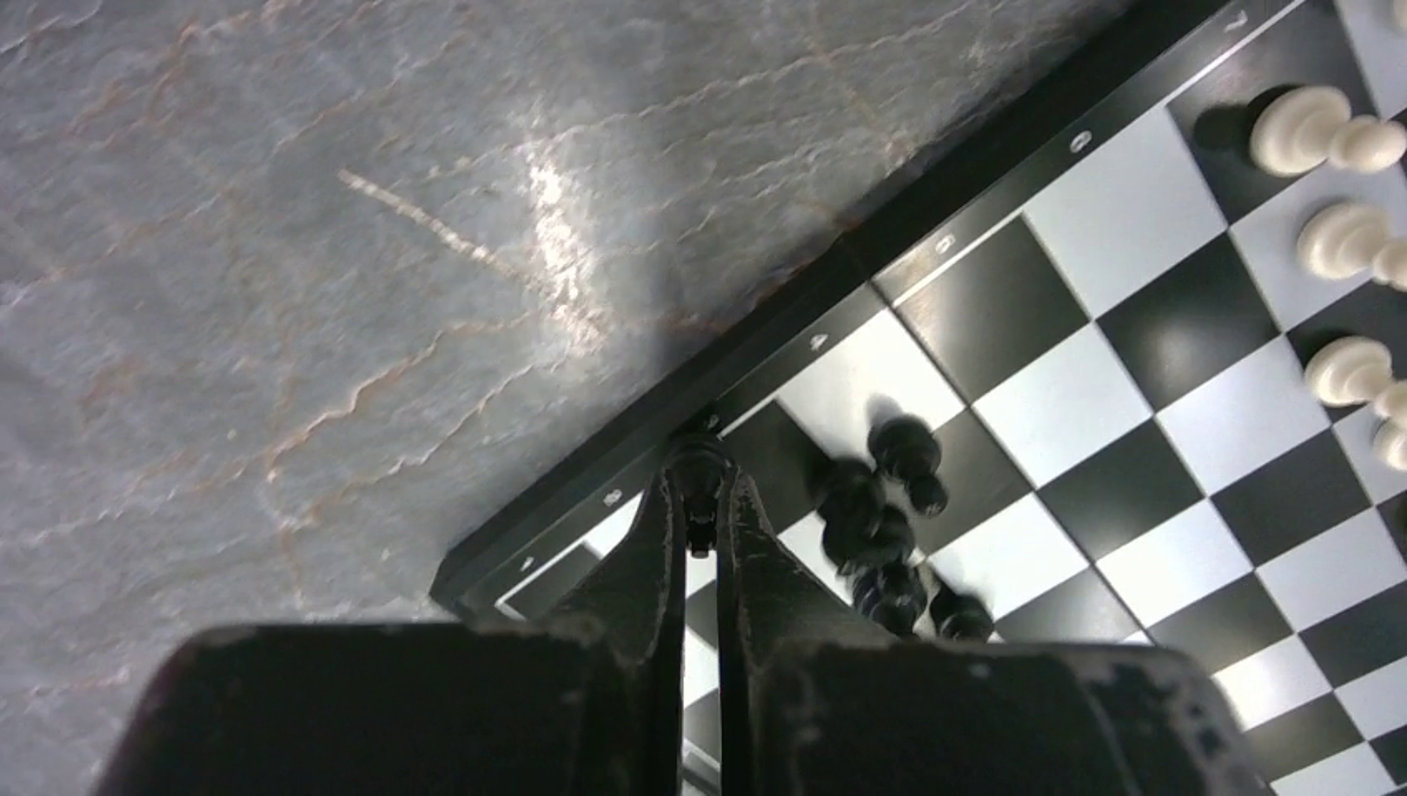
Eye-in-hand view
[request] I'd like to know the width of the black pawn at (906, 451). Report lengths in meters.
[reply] 0.013
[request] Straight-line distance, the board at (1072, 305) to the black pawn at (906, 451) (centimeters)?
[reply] 4.8
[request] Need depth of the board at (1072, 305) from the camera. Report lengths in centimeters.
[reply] 15.6
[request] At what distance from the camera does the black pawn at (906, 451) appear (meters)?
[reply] 0.165
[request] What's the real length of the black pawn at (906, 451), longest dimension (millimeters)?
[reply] 23
